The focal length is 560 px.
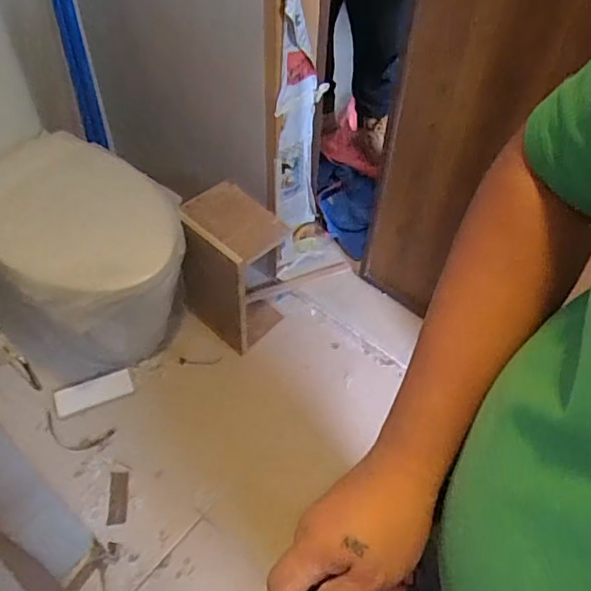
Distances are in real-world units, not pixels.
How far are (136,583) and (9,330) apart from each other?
28.44 inches

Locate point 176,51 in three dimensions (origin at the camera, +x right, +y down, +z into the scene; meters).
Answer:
(-0.303, -0.623, 1.414)

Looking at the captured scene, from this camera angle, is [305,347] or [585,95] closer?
[585,95]

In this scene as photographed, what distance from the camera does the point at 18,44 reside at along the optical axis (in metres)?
1.35

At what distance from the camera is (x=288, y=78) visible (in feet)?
3.98

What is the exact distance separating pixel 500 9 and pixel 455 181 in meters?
0.44

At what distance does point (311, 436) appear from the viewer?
1480mm

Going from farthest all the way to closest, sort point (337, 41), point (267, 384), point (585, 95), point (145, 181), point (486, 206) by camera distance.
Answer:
point (337, 41) > point (267, 384) > point (145, 181) > point (486, 206) > point (585, 95)

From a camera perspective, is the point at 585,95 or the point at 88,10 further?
the point at 88,10

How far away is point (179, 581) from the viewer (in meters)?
1.24

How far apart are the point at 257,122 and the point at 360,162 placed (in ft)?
1.78

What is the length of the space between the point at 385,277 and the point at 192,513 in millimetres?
777

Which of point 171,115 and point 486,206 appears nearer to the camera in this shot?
point 486,206

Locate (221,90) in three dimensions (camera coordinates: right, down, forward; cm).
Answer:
(-20.2, -56.6, 153.1)

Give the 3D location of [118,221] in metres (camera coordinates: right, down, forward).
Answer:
(-0.390, -0.166, 1.258)

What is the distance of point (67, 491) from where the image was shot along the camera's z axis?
1.28 m

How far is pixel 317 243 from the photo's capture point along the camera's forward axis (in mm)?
1731

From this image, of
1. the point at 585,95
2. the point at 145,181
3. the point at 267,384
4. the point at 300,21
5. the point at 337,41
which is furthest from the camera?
the point at 337,41

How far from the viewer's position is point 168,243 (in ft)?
4.02

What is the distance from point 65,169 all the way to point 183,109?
427 mm

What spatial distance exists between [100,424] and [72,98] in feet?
2.74

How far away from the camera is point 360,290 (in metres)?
1.68

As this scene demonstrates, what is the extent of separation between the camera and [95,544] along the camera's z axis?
1.25 meters
